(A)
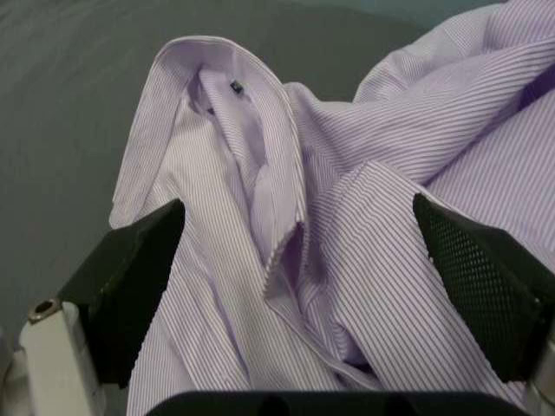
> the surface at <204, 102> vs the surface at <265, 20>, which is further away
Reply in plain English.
Of the surface at <204, 102> and the surface at <265, 20>, the camera is farther from the surface at <265, 20>.
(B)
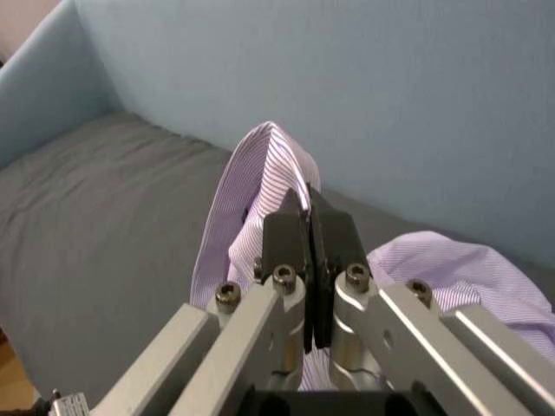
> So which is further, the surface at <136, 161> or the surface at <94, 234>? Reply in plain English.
Given the surface at <136, 161> and the surface at <94, 234>, the farther one from the lens is the surface at <136, 161>.
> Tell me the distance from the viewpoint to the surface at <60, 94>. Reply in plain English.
Seen from the camera, the surface at <60, 94> lies at a depth of 1071 millimetres.
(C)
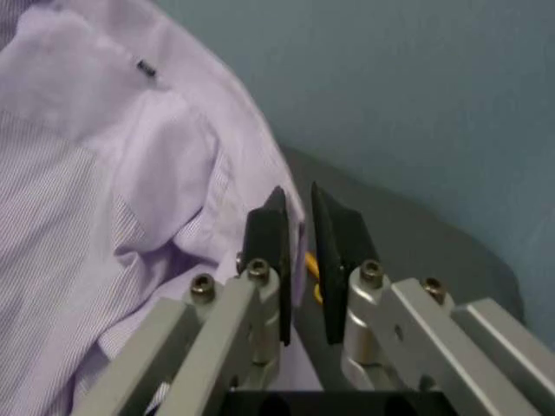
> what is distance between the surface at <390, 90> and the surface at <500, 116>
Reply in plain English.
The Euclidean distance from the surface at <390, 90> to the surface at <500, 116> measures 140 millimetres.
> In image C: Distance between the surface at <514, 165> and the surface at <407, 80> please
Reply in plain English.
The estimated distance from the surface at <407, 80> to the surface at <514, 165> is 172 millimetres.
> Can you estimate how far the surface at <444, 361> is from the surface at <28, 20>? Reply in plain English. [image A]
The estimated distance from the surface at <444, 361> to the surface at <28, 20> is 836 millimetres.
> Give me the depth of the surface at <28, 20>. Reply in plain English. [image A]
From the lens, the surface at <28, 20> is about 593 millimetres away.
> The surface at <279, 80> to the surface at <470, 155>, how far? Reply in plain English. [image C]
distance from the surface at <279, 80> to the surface at <470, 155> is roughly 296 millimetres
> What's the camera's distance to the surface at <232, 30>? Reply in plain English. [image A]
Along the camera's viewing axis, the surface at <232, 30> is 467 millimetres out.
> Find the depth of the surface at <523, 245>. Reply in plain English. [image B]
The range from the camera to the surface at <523, 245> is 499 millimetres.
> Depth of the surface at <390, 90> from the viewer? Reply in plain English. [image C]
By my estimate, the surface at <390, 90> is 403 millimetres from the camera.
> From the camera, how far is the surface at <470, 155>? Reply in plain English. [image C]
The z-distance from the camera to the surface at <470, 155> is 399 millimetres.
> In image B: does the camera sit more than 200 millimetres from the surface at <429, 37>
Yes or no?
yes
